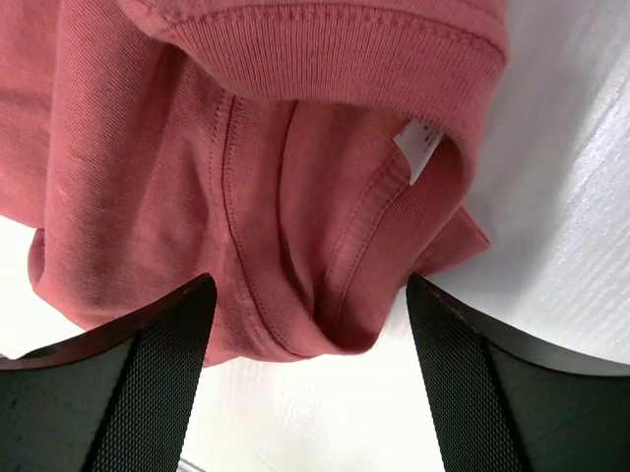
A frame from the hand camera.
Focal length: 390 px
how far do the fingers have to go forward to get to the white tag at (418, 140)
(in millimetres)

6 mm

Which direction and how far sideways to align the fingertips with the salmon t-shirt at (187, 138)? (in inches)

left: 1.5 in

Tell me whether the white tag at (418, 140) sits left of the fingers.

no

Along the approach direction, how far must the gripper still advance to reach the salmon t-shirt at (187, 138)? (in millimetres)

18 mm

